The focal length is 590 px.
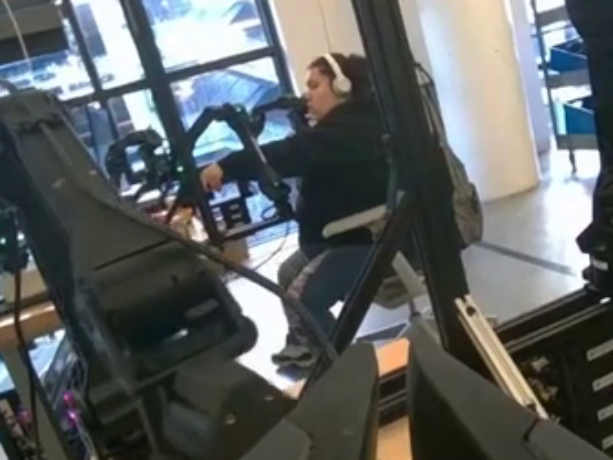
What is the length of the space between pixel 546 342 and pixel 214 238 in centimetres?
148.2

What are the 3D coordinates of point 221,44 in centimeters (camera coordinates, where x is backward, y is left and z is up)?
(-448.3, 61.4, 135.4)

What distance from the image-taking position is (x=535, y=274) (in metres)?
2.967

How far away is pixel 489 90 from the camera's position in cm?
428.2

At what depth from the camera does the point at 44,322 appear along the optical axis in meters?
1.742

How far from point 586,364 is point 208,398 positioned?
1.781 feet

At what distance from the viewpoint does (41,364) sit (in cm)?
198.8

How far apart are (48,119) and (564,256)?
3061 millimetres

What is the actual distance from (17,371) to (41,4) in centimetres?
324.6

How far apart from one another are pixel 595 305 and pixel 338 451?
0.733m

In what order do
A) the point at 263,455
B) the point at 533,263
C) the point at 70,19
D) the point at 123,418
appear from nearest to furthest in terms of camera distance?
the point at 263,455
the point at 123,418
the point at 533,263
the point at 70,19

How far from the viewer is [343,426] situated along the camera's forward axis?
0.228 ft

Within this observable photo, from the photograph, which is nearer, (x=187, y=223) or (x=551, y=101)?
(x=187, y=223)

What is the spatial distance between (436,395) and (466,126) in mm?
4536

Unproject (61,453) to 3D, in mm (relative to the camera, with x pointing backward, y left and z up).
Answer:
(-1884, 778, -712)

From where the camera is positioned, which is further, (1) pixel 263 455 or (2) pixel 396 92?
(2) pixel 396 92

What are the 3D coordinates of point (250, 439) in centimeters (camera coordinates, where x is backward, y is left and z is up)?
(-29.9, 2.8, -10.7)

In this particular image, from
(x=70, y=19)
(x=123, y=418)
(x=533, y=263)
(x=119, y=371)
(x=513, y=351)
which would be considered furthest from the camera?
(x=70, y=19)

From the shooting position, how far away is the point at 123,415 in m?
0.543

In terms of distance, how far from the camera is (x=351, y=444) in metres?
0.065

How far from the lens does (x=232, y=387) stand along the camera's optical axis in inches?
11.96

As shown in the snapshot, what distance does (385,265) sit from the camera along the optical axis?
61.0 centimetres

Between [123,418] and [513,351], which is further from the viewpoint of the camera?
[513,351]
